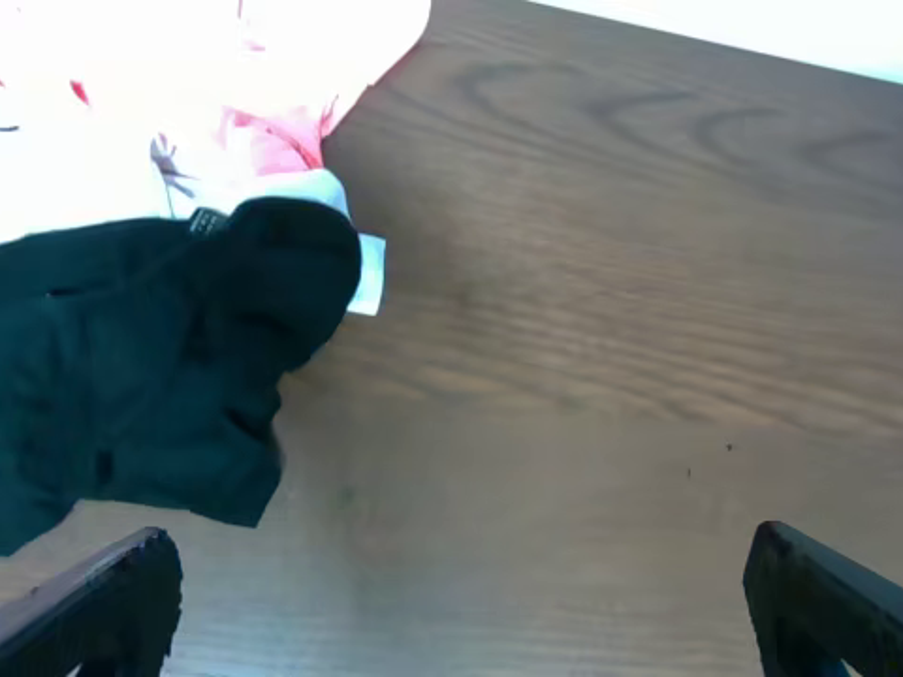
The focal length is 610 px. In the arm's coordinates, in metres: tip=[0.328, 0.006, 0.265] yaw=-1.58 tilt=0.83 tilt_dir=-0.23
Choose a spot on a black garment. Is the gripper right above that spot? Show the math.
Black garment: pixel (66, 365)
Where the gripper would land: (335, 558)
Offset right in the image ≈ -0.140 m
Offset up in the image ≈ 0.087 m
Image right, in the arm's axes = (cos(yaw), sin(yaw)) = (cos(-1.58), sin(-1.58)) = (-0.009, -1.000)
Image up, in the arm's axes = (-sin(yaw), cos(yaw)) = (1.000, -0.009)
Move = offset right × image right + offset up × image up = -0.140 × (-0.009, -1.000) + 0.087 × (1.000, -0.009) = (0.088, 0.139) m
Goal = tip + move = (0.328, 0.006) + (0.088, 0.139) = (0.416, 0.145) m
Length of the move = √(0.088² + 0.139²) = 0.165 m
Lined up (within 0.02 m)? 0.165 ≥ 0.02, so no
